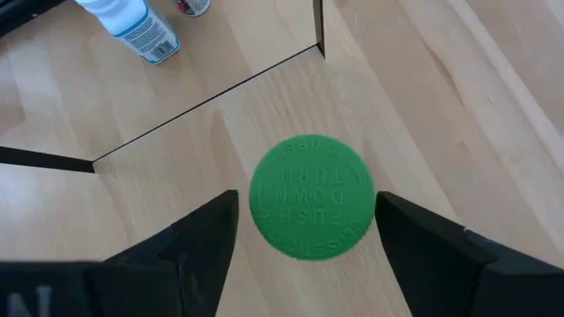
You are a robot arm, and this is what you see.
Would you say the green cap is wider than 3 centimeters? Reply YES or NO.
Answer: YES
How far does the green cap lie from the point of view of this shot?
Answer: 10.2 centimeters
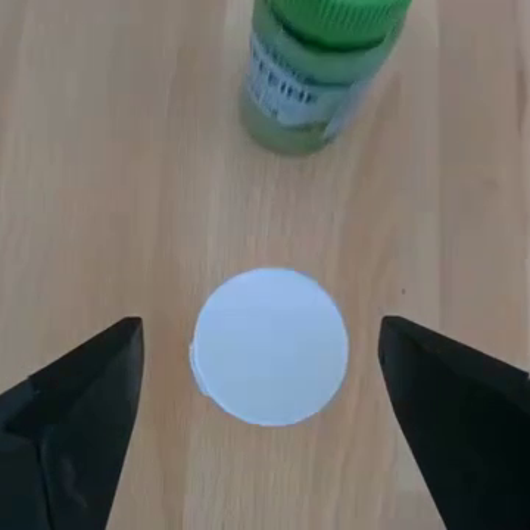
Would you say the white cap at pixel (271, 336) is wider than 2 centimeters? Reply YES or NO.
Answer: YES
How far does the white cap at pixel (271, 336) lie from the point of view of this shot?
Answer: 14.2 centimeters
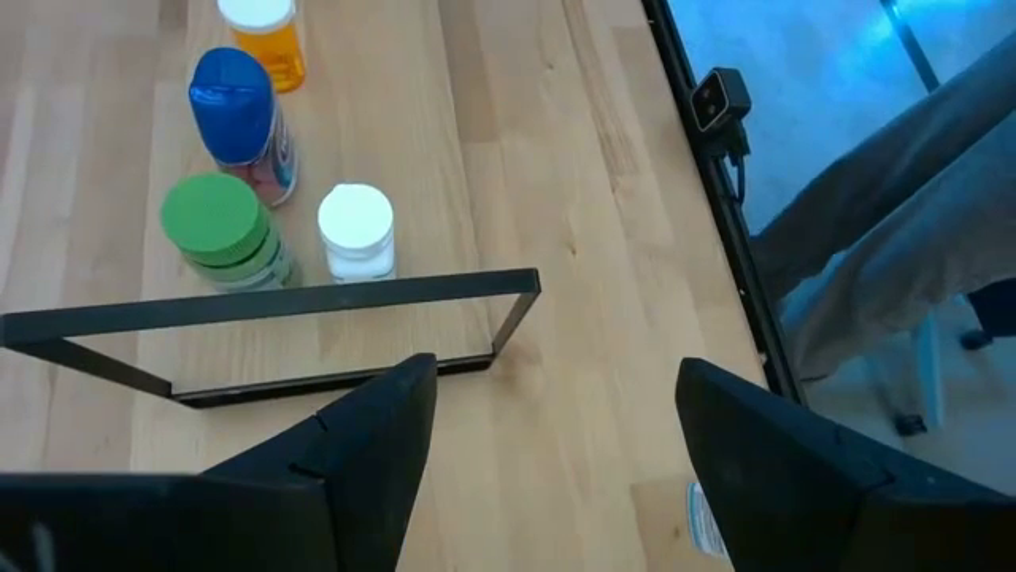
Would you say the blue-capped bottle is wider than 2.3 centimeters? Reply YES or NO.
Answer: YES
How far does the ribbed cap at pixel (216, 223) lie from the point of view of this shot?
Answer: 24.9 centimeters
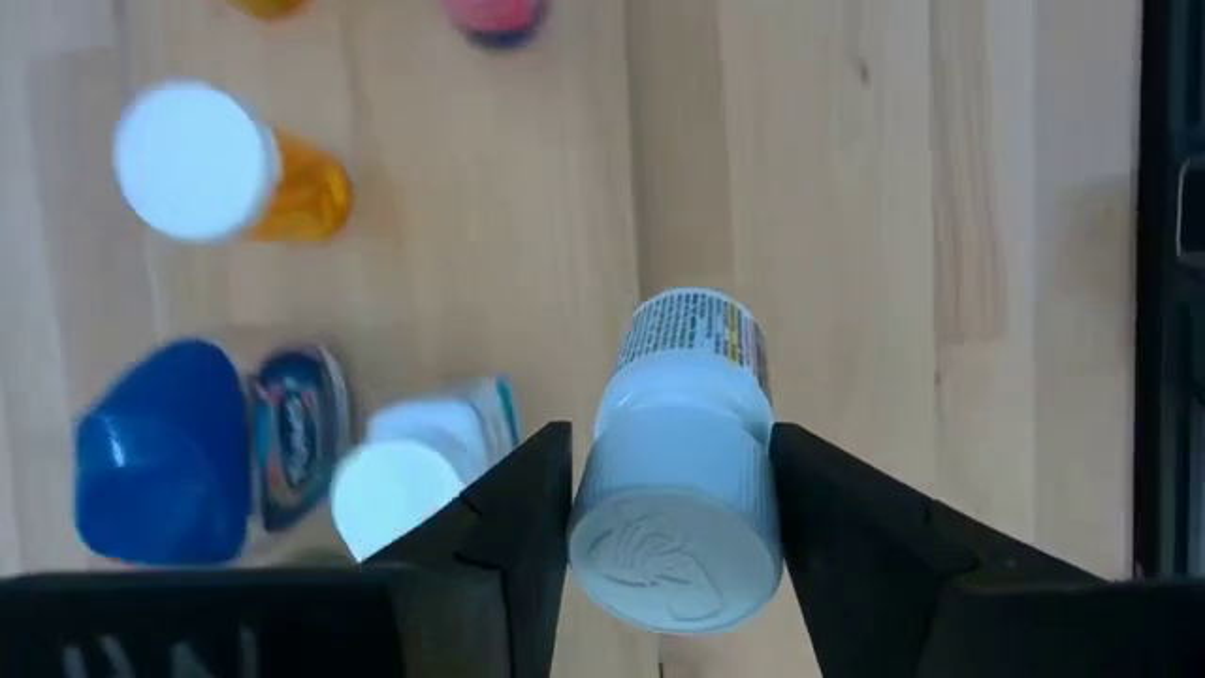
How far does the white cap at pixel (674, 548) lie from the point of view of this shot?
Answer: 8.7 centimeters
